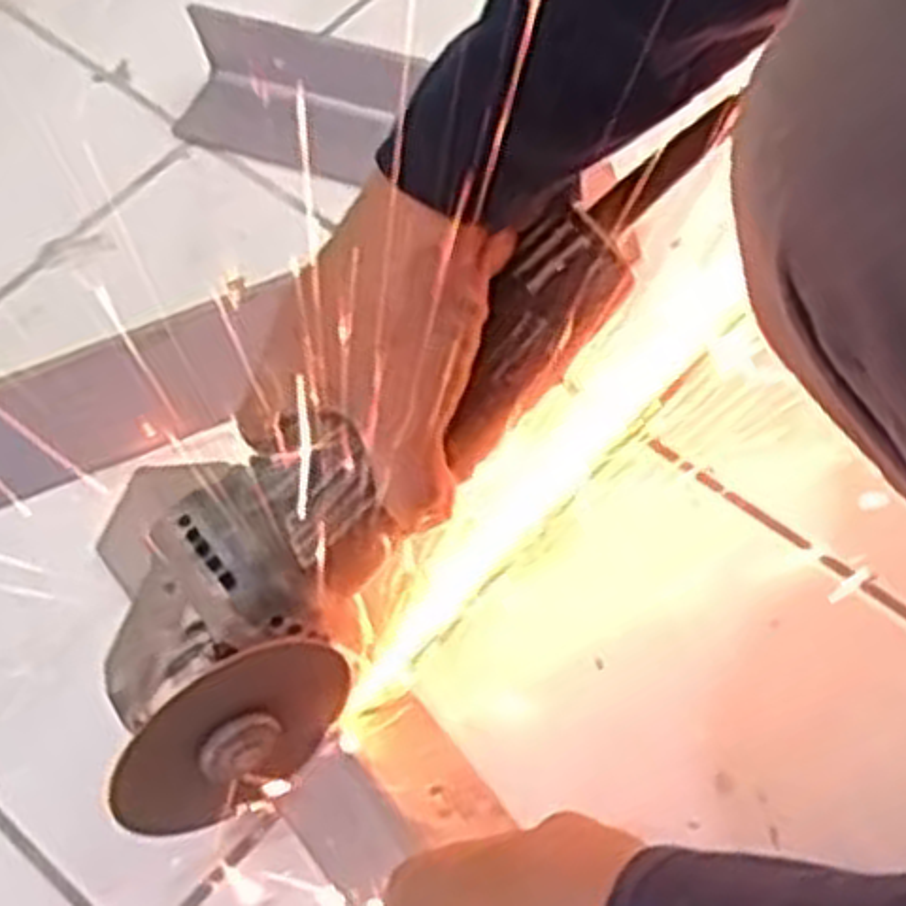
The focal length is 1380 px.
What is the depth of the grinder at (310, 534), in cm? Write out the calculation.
Endpoints: (705, 113), (220, 821)
True size: about 31.5 cm
Size in pixels = sqrt((705 - 220)^2 + (821 - 113)^2) = 858 px
Distance = focal length * true size / size in pixels = 1380 * 31.5 / 858 = 50.7 cm
